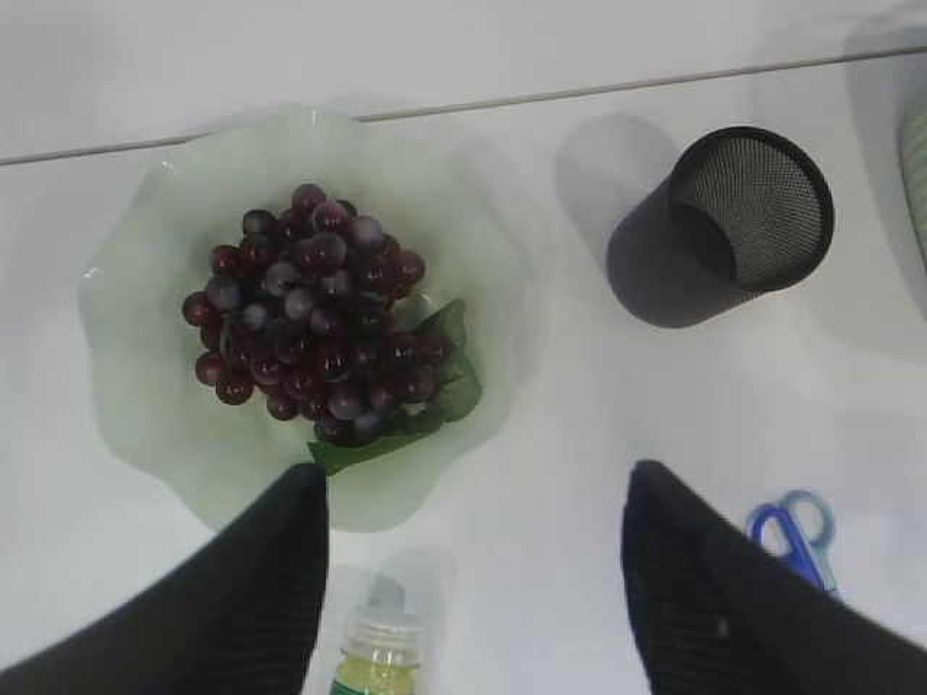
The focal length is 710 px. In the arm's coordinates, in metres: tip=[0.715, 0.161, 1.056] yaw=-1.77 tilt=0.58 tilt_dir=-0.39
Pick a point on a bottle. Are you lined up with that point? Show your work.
Bottle: pixel (381, 647)
Where the gripper would land: (410, 480)
Offset right in the picture ≈ -0.011 m
Offset up in the picture ≈ -0.077 m
Picture right, in the arm's axes = (cos(yaw), sin(yaw)) = (cos(-1.77), sin(-1.77)) = (-0.198, -0.980)
Picture up, in the arm's axes = (-sin(yaw), cos(yaw)) = (0.980, -0.198)
Move = offset right × picture right + offset up × picture up = -0.011 × (-0.198, -0.980) + (-0.077) × (0.980, -0.198) = (-0.073, 0.026) m
New position = tip + move = (0.715, 0.161) + (-0.073, 0.026) = (0.642, 0.187) m
Distance to move = √((-0.073)² + 0.026²) = 0.077 m
Lined up (within 0.02 m)? 0.077 ≥ 0.02, so no
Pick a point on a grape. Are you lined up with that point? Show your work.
Grape: pixel (200, 312)
Where the gripper would land: (410, 480)
Offset right in the picture ≈ -0.109 m
Offset up in the picture ≈ 0.084 m
Picture right, in the arm's axes = (cos(yaw), sin(yaw)) = (cos(-1.77), sin(-1.77)) = (-0.198, -0.980)
Picture up, in the arm's axes = (-sin(yaw), cos(yaw)) = (0.980, -0.198)
Move = offset right × picture right + offset up × picture up = -0.109 × (-0.198, -0.980) + 0.084 × (0.980, -0.198) = (0.104, 0.090) m
New position = tip + move = (0.715, 0.161) + (0.104, 0.090) = (0.819, 0.251) m
Distance to move = √(0.104² + 0.090²) = 0.138 m
Lined up (within 0.02 m)? 0.138 ≥ 0.02, so no
